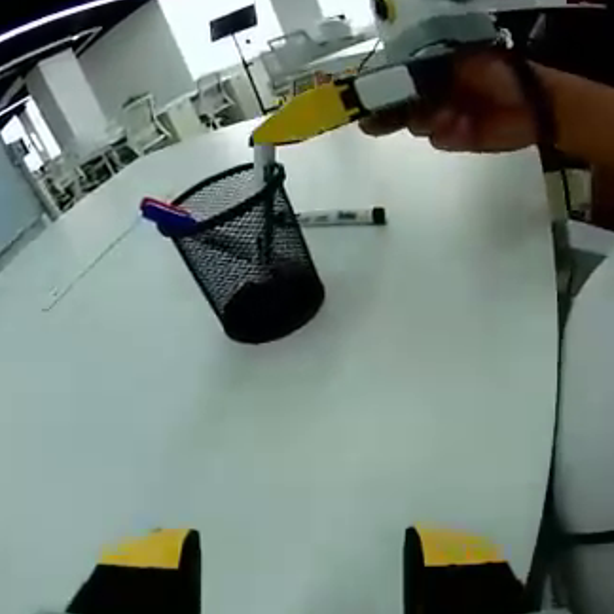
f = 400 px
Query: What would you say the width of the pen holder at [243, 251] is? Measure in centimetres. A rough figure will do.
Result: 7 centimetres
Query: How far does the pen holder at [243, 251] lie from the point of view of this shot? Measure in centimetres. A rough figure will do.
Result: 23 centimetres
